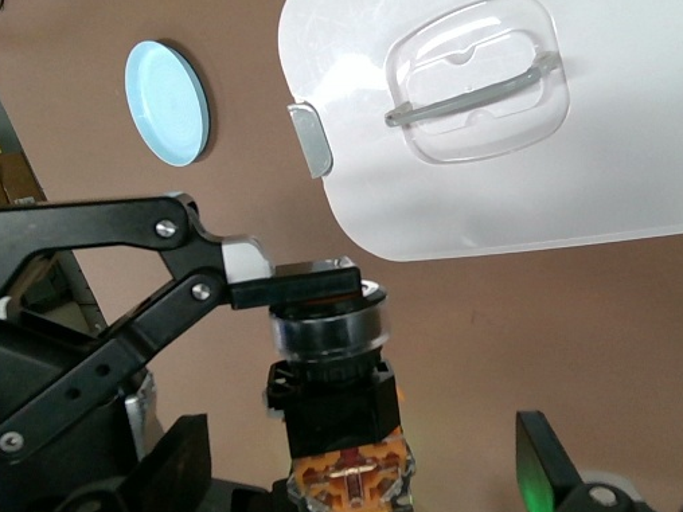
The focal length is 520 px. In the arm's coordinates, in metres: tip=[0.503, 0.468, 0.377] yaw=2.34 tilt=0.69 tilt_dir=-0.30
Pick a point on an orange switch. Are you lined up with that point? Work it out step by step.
Orange switch: pixel (347, 480)
Where the gripper would land if it went straight down: (362, 422)
Gap right in the image ≈ 0.009 m (as if seen from straight overhead; perspective puts the point's pixel left of the landing spot)
Gap up in the image ≈ -0.003 m
Image right, in the arm's axes = (cos(yaw), sin(yaw)) = (cos(2.34), sin(2.34)) = (-0.696, 0.718)
Image up, in the arm's axes = (-sin(yaw), cos(yaw)) = (-0.718, -0.696)
Move = gap right · image right + gap up · image up = 0.009 · (-0.696, 0.718) + (-0.003) · (-0.718, -0.696) = (-0.004, 0.009) m
New position = tip + move = (0.503, 0.468) + (-0.004, 0.009) = (0.499, 0.477) m
Distance to move = √((-0.004)² + 0.009²) = 0.010 m
Lined up (within 0.02 m)? 0.010 < 0.02, so yes
